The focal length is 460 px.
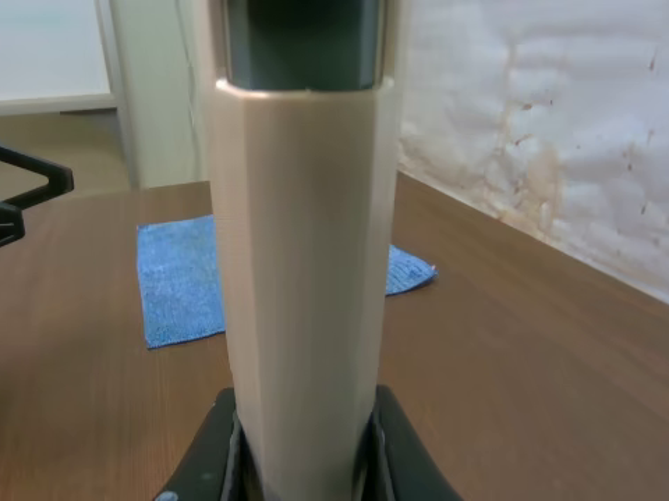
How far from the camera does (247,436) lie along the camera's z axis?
0.079 meters

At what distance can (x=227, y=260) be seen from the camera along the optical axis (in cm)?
6.6

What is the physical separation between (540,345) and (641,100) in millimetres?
269

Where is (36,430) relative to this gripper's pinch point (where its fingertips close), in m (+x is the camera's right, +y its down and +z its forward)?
(-0.207, 0.099, 0.212)

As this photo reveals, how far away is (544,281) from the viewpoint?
1.671 ft

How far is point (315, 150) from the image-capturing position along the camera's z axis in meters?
0.053

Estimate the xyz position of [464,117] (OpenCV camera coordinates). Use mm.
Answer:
(195, -200, 703)

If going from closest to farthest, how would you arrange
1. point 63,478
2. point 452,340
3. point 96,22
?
point 63,478 < point 452,340 < point 96,22

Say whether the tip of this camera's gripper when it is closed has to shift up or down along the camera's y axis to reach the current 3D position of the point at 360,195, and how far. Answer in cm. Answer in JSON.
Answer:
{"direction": "up", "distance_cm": 3.8}

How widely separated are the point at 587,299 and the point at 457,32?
437 mm

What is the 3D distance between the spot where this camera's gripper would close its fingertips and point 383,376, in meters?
0.284

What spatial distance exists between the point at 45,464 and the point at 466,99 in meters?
0.670

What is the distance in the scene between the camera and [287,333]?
0.064 meters

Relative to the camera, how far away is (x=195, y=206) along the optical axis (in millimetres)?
721

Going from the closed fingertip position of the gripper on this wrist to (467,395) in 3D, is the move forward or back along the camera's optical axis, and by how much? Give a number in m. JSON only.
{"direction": "forward", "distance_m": 0.253}

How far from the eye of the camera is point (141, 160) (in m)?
1.340

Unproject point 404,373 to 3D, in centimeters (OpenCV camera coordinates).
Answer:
(5.6, 10.0, 37.5)

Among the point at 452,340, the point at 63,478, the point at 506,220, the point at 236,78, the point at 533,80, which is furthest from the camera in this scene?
the point at 506,220

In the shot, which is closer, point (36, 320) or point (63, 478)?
point (63, 478)

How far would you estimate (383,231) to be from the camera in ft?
0.210

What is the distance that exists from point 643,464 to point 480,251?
0.309 m

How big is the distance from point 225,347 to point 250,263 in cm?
35.9

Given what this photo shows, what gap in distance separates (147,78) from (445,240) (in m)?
1.058

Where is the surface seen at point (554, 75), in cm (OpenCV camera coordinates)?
(25.7, -20.6, 55.5)

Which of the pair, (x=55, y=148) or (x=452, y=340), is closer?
(x=452, y=340)

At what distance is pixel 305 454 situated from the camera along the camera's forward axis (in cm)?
7.3

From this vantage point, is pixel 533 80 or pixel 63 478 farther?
pixel 533 80
